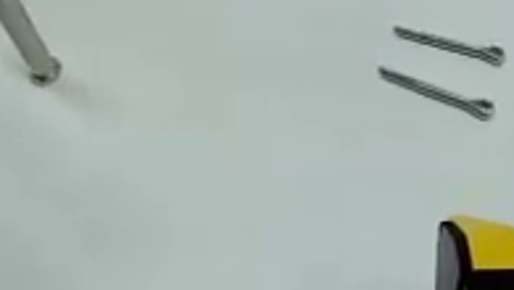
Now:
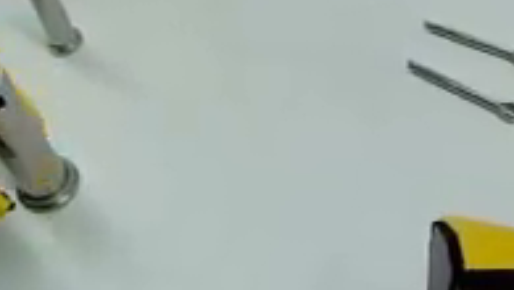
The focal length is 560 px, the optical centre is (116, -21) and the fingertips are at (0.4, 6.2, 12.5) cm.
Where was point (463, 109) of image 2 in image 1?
[435, 110]
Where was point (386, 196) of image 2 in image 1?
[364, 202]
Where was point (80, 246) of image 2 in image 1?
[74, 264]
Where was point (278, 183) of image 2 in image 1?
[258, 196]
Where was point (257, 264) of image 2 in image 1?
[243, 276]
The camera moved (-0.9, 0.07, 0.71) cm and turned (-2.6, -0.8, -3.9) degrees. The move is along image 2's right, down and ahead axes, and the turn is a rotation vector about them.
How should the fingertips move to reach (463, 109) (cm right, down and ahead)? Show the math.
Match in image 1: (435, 110)
Lens distortion: too large to triangulate
Estimated depth ≈ 18.0 cm
Right of the camera ≈ 13.2 cm
Down from the camera ≈ 4.9 cm
Offset = (right, down, depth) - fingertips = (13.2, 4.9, 18.0) - (0.4, 6.2, 12.5) = (12.8, -1.3, 5.5) cm
Between the fingers? no
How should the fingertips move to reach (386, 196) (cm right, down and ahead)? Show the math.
Match in image 1: (364, 202)
Lens distortion: too large to triangulate
Estimated depth ≈ 16.5 cm
Right of the camera ≈ 9.2 cm
Down from the camera ≈ 7.4 cm
Offset = (right, down, depth) - fingertips = (9.2, 7.4, 16.5) - (0.4, 6.2, 12.5) = (8.8, 1.2, 4.0) cm
Between the fingers? no
